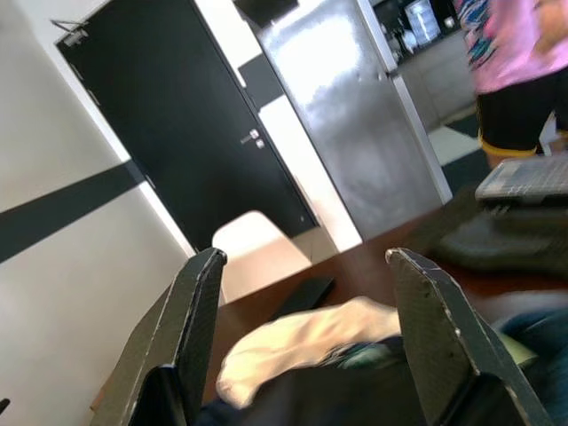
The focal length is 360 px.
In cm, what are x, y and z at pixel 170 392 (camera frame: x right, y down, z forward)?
(-2.2, 3.4, 6.8)

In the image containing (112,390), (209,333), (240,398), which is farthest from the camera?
(240,398)

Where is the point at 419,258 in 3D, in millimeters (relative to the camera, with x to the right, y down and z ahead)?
(37, 13, 100)

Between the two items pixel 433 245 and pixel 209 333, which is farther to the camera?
pixel 433 245

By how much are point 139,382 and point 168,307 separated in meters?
0.018

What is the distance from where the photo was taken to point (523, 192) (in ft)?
1.695

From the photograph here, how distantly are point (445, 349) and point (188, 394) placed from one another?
53 mm

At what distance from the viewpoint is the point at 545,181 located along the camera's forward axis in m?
0.506

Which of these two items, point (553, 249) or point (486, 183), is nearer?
point (553, 249)

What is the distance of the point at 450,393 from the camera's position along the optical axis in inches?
2.85

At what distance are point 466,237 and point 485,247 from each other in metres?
0.049

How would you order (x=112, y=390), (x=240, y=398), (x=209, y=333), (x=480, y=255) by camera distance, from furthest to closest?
1. (x=480, y=255)
2. (x=240, y=398)
3. (x=209, y=333)
4. (x=112, y=390)

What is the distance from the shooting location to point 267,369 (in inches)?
14.31

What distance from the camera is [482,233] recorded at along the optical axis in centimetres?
54.3

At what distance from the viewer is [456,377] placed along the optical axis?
2.78 inches

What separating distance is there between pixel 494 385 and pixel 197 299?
0.061 metres

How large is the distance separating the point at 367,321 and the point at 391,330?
28mm

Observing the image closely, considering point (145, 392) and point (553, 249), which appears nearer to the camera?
point (145, 392)

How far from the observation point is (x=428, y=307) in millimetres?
85

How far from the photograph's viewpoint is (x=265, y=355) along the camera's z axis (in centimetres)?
38.3

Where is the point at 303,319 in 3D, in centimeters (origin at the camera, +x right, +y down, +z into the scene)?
(1.9, 12.1, 41.2)

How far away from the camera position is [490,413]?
63mm
